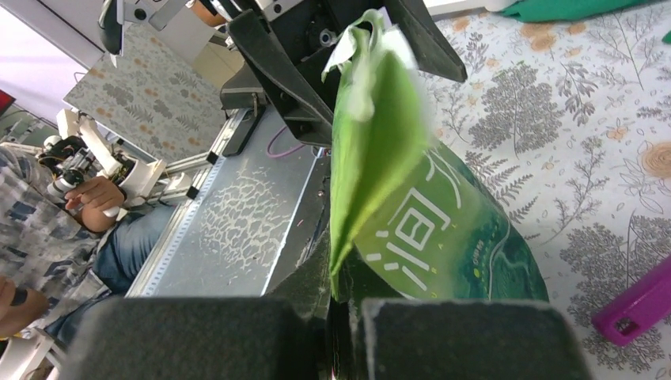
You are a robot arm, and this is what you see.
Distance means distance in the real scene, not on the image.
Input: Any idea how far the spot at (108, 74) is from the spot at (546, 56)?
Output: 85.2in
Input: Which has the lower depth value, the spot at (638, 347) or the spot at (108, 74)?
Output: the spot at (638, 347)
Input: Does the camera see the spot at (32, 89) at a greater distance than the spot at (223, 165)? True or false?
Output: true
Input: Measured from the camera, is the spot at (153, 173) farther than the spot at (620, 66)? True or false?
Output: true
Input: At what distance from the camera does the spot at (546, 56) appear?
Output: 17.6in
